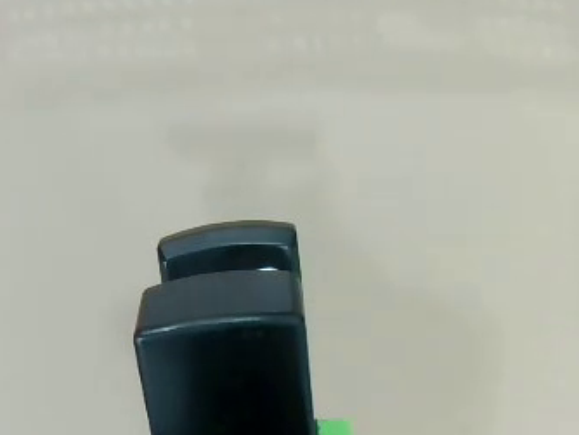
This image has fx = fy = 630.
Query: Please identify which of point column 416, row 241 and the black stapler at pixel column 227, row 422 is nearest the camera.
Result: the black stapler at pixel column 227, row 422
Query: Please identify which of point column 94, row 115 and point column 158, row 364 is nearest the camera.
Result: point column 158, row 364
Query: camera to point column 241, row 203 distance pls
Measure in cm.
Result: 36.1 centimetres
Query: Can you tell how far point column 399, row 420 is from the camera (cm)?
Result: 37.7 centimetres
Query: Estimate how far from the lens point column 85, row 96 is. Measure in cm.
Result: 35.2 centimetres
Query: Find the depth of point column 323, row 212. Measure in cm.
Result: 36.1 centimetres
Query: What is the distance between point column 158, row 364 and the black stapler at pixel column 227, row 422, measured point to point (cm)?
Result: 1.5 centimetres
